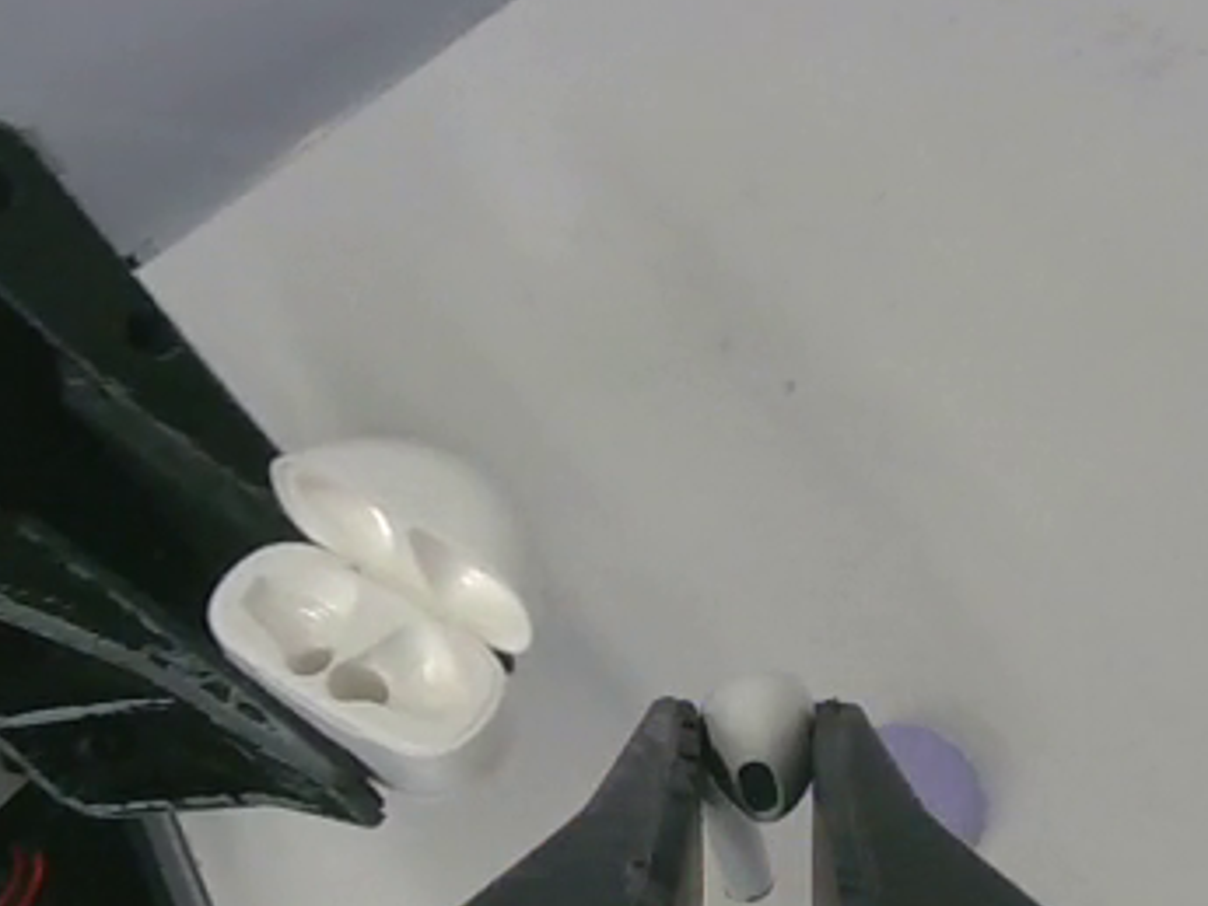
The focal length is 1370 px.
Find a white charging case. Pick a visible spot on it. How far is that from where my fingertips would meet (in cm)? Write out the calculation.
Where the fingertips would meet: pixel (762, 731), depth ~ 14.9 cm
White charging case: pixel (376, 627), depth ~ 19.5 cm
Forward = object depth - fingertip depth = 19.5 - 14.9 = 4.6 cm
Right of the fingertips ~ -5.6 cm
Down from the fingertips ~ -0.9 cm
Straight-line distance = sqrt(forward**2 + right**2 + down**2) = sqrt(4.6**2 + (-5.6)**2 + (-0.9)**2) = 7.3 cm
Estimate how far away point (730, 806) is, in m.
0.148
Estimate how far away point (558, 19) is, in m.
0.634
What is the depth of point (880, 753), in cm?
12.6
